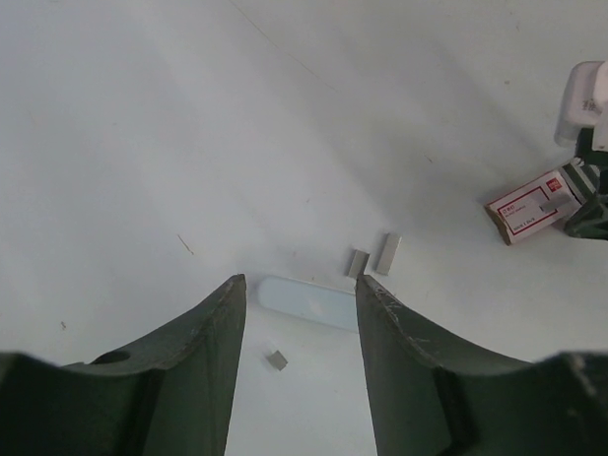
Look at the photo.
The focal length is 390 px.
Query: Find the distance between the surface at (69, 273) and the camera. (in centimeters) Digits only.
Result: 36
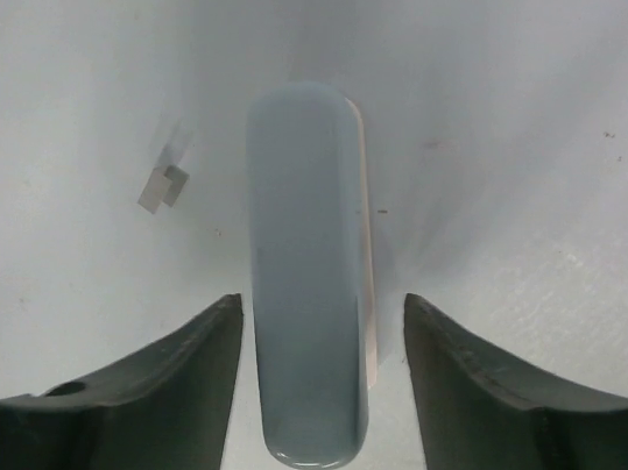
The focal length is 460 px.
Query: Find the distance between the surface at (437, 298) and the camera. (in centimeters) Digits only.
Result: 16
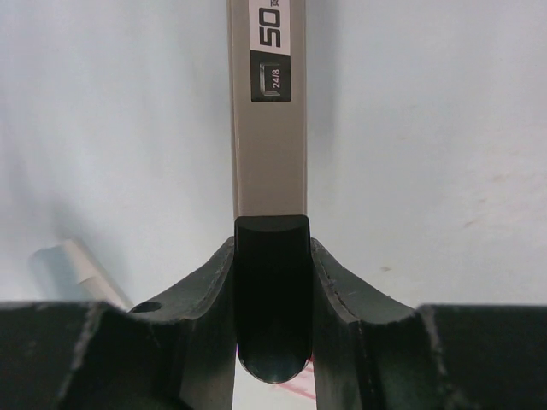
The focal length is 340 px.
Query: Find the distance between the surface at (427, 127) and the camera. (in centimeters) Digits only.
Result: 19
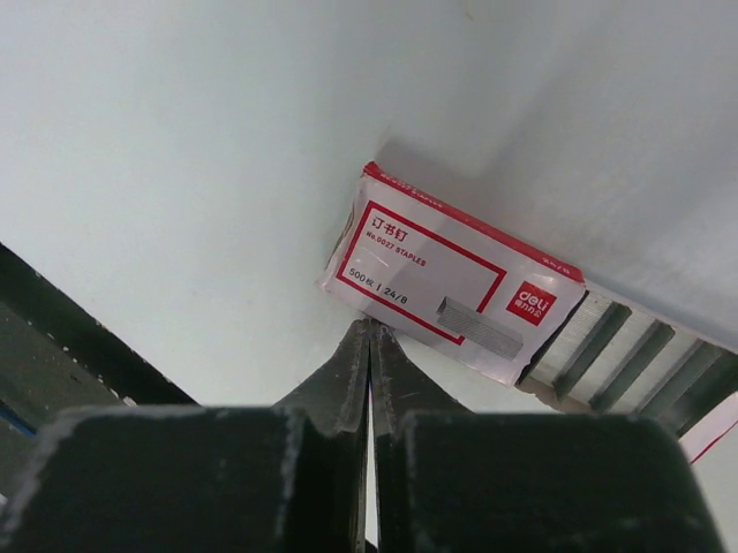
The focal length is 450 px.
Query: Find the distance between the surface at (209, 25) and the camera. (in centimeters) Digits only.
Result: 13
